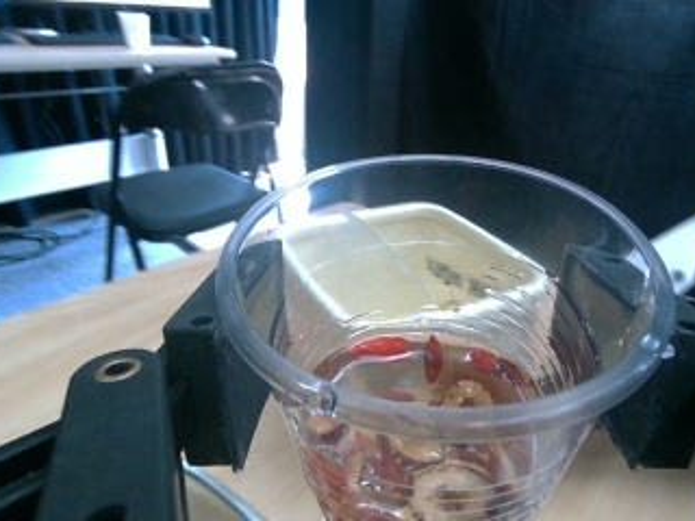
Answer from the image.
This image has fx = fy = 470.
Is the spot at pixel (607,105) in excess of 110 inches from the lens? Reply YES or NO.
NO
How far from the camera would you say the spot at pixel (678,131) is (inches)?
approx. 42.9 inches
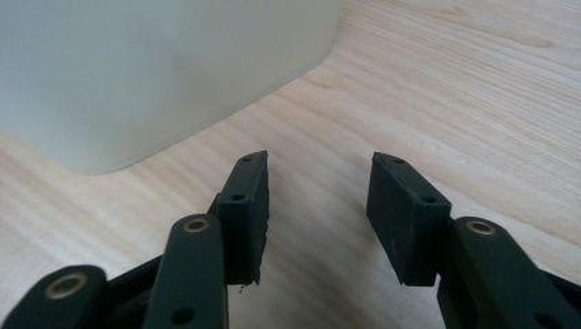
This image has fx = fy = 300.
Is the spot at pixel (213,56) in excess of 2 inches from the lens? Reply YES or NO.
YES
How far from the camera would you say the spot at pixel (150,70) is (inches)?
approx. 3.6 inches
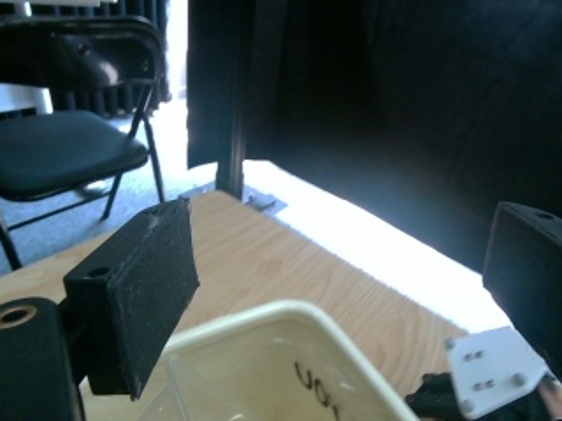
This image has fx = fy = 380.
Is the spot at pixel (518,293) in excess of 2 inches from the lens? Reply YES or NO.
YES
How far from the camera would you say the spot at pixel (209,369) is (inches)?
approx. 8.6 inches
